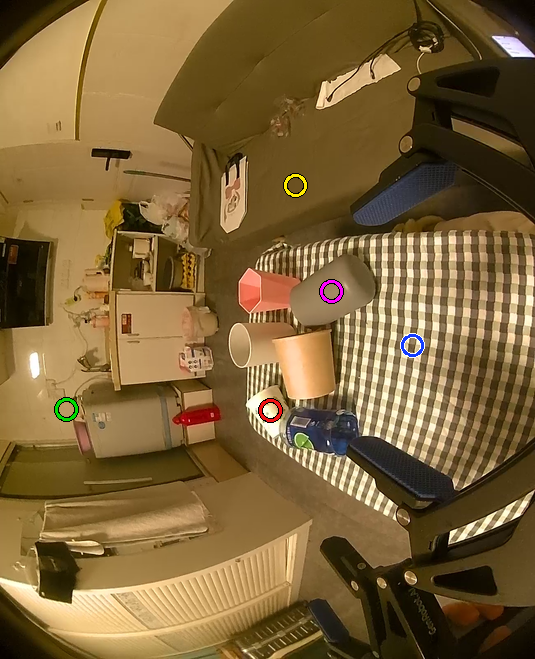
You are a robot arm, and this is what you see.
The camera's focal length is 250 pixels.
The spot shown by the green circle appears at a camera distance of 1632 mm.
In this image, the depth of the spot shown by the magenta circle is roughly 298 mm.
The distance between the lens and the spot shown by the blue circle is 276 mm.
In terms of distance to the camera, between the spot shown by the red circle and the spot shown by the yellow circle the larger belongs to the spot shown by the yellow circle.
